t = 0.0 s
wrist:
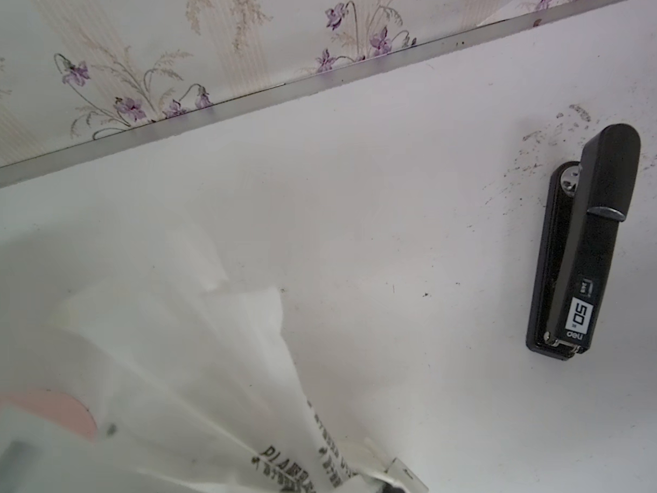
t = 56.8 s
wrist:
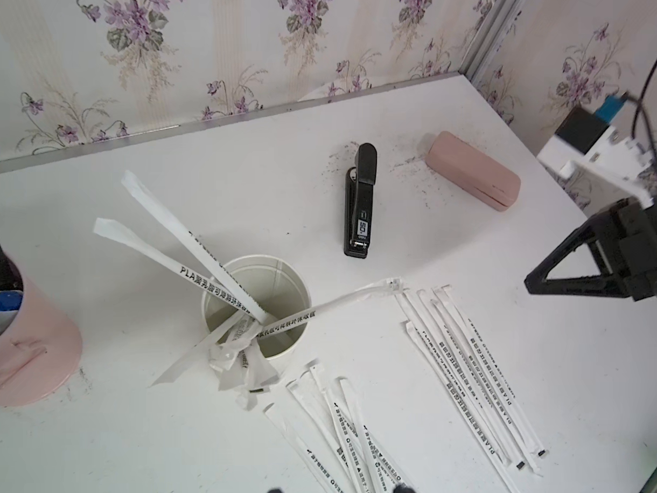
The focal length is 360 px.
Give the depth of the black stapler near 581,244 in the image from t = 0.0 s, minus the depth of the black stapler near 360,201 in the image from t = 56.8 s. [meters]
-0.250 metres
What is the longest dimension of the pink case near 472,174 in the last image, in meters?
0.190 metres
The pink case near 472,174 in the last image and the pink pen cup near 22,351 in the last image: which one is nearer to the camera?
the pink pen cup
